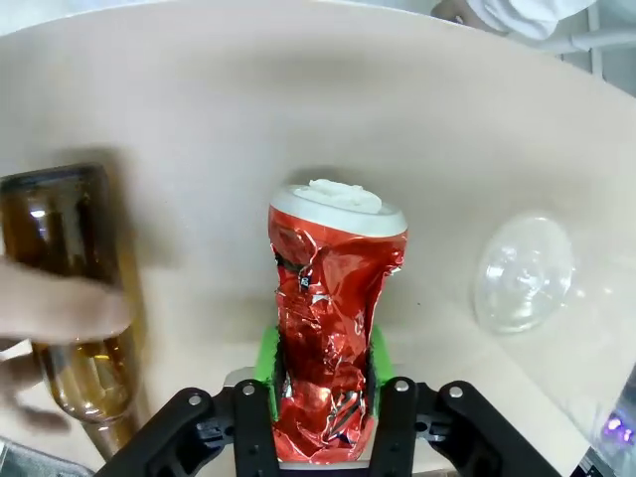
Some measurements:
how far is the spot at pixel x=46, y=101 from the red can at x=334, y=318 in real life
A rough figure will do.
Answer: Looks like 18 centimetres.
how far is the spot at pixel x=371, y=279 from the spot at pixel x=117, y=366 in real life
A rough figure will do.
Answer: Looks like 13 centimetres.
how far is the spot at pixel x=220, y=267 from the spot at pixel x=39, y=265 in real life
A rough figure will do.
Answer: Looks like 9 centimetres.
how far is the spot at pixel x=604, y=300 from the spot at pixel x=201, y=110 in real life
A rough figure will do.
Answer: Looks like 29 centimetres.
